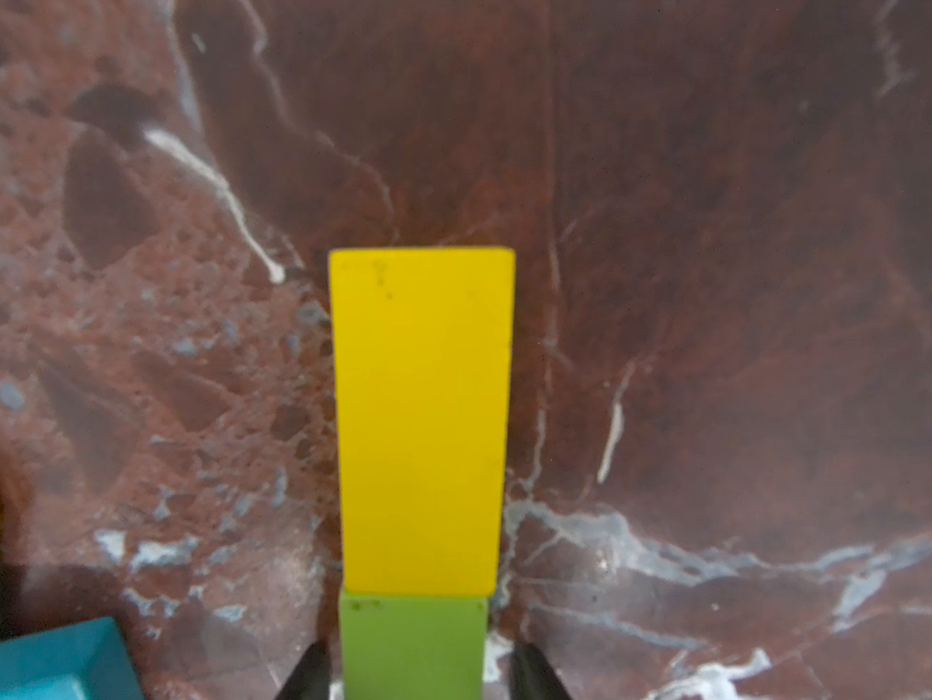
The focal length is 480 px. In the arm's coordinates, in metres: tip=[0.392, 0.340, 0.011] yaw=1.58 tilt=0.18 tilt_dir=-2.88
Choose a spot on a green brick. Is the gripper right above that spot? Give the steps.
Green brick: at (412, 643)
Where the gripper would land: (421, 662)
Gap right in the image ~ -0.001 m
Gap up in the image ~ 0.016 m
Image right, in the arm's axes = (cos(yaw), sin(yaw)) = (cos(1.58), sin(1.58)) = (-0.009, 1.000)
Image up, in the arm's axes = (-sin(yaw), cos(yaw)) = (-1.000, -0.009)
Move = gap right * image right + gap up * image up = -0.001 * (-0.009, 1.000) + 0.016 * (-1.000, -0.009) = (-0.016, -0.001) m
New position = tip + move = (0.392, 0.340) + (-0.016, -0.001) = (0.376, 0.339) m
Distance to move = sqrt((-0.016)**2 + (-0.001)**2) = 0.016 m
Lined up (within 0.02 m)? 0.016 < 0.02, so yes
